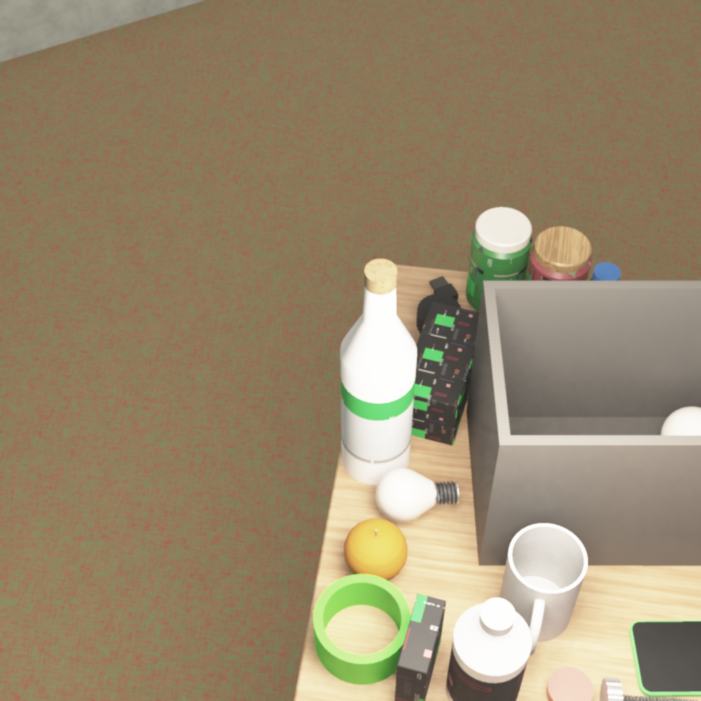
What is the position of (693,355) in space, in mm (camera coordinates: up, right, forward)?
(-6, 367, 1226)

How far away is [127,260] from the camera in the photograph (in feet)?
9.090

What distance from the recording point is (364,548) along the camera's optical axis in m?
1.143

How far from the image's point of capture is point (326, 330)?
262.9 centimetres

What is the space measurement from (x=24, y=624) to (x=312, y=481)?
0.627m

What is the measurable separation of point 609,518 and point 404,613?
8.69 inches

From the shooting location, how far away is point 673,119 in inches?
122.20

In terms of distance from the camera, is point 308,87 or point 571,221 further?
point 308,87

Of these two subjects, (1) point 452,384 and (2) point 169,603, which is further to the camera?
(2) point 169,603

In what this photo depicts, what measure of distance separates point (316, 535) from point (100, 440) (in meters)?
0.517

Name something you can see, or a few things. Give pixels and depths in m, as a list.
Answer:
- bulb (412,494): 1.190 m
- bottle (377,382): 1.116 m

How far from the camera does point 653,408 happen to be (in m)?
1.299

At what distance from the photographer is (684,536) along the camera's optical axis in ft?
3.766

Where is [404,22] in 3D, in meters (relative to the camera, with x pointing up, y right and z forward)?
(0.970, 0.161, 3.389)

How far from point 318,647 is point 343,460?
0.228 metres

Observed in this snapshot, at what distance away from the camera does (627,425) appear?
4.279 ft

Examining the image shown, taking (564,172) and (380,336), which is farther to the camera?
(564,172)

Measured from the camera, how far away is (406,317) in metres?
1.413
